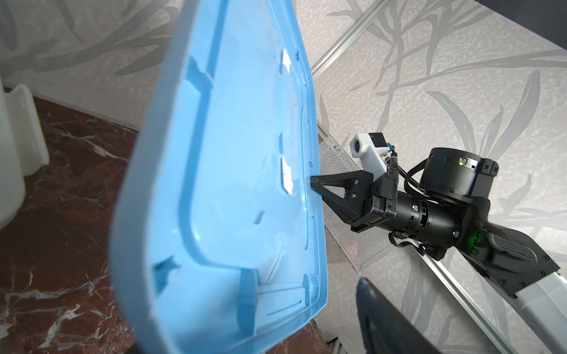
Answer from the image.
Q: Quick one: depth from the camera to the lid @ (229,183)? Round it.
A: About 0.08m from the camera.
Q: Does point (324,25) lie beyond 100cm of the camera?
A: No
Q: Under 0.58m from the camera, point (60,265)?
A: Yes
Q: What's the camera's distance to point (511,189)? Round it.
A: Its depth is about 0.53m.
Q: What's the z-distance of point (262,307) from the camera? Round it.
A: I'd say 0.11m.
